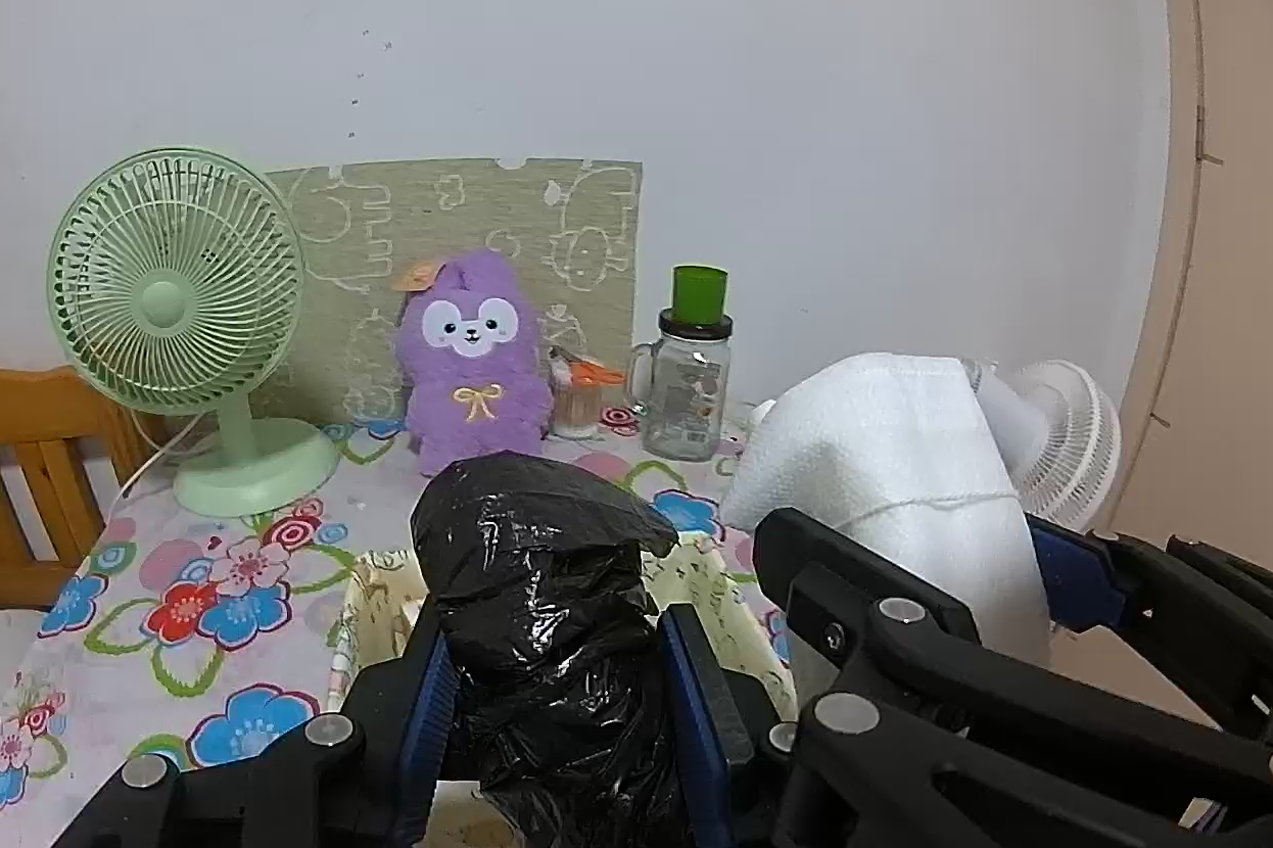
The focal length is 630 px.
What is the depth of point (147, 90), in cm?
47.5
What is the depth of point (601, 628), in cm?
10.5
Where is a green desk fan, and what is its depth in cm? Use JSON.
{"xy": [182, 311], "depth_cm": 38.8}
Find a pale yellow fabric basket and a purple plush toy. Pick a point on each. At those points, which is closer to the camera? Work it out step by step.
Pale yellow fabric basket: pixel (386, 607), depth ~ 32.8 cm
Purple plush toy: pixel (473, 362), depth ~ 57.0 cm
Compare the depths: 32.8 < 57.0
Closer: pale yellow fabric basket
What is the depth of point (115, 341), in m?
0.39
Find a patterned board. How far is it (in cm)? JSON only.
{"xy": [458, 229], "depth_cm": 62.1}
